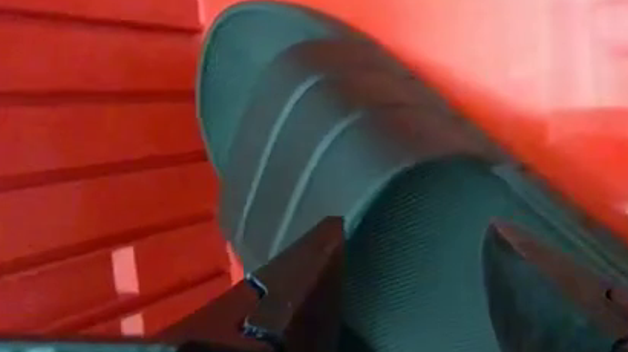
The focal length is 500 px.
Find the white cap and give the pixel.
I don't see a white cap.
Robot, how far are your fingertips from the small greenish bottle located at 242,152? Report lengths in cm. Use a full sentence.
I don't see the small greenish bottle anywhere in the frame.
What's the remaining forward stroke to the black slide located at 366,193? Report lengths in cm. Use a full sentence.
The approach-axis offset between the TCP and the black slide located at 366,193 is 3.9 centimeters.
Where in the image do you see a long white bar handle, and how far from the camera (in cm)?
This image doesn't seem to have a long white bar handle in it.
